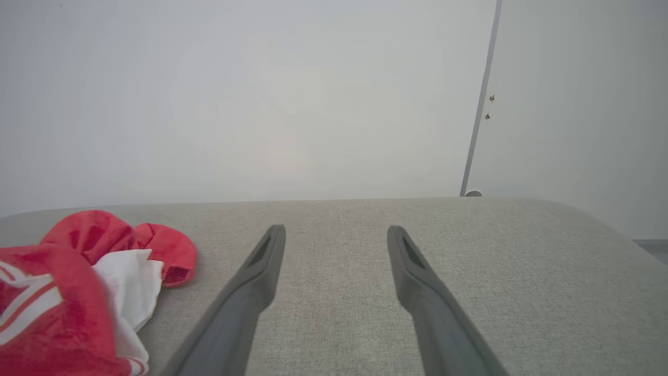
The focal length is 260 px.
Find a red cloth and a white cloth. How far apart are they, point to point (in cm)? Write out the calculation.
Red cloth: pixel (91, 231), depth ≈ 22.4 cm
White cloth: pixel (128, 273), depth ≈ 20.1 cm
Offset in the image plane ≈ 6.1 cm
Depth offset = 22.4 − 20.1 = 2.3 cm
Distance = √(offset in the image plane² + depth offset²) = √(6.1² + 2.3²) = 6.5 cm
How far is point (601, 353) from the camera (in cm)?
17.5
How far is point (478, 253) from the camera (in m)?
0.276
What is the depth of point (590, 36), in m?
0.473
